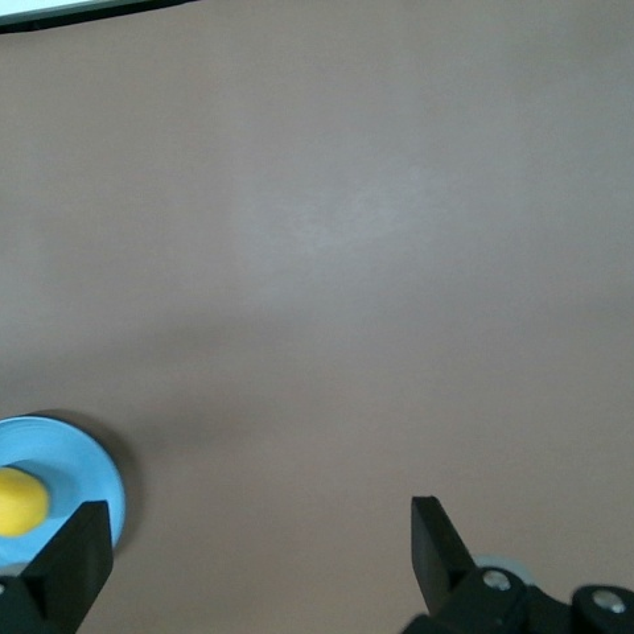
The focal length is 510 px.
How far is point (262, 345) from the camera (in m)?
0.583
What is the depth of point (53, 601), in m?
0.114
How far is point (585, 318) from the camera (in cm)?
59.7
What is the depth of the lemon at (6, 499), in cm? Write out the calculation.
True size ≈ 7.0 cm
Edge pixels: (6, 468), (6, 536)
Size in the image = 536 − 468 = 68 px
Depth = focal length × true size / size in the image = 510 × 7.0 / 68 = 52.5 cm
